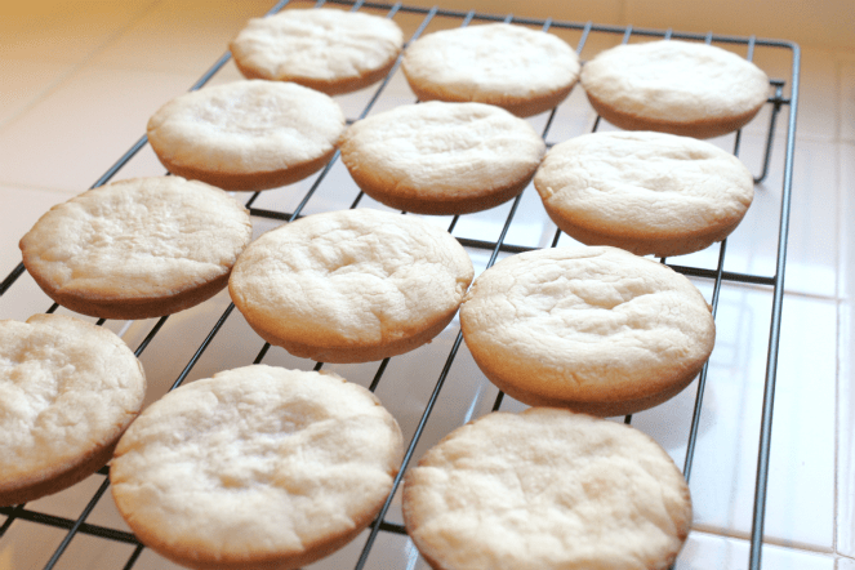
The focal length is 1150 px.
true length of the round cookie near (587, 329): 2.9in
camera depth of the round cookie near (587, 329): 13.2in
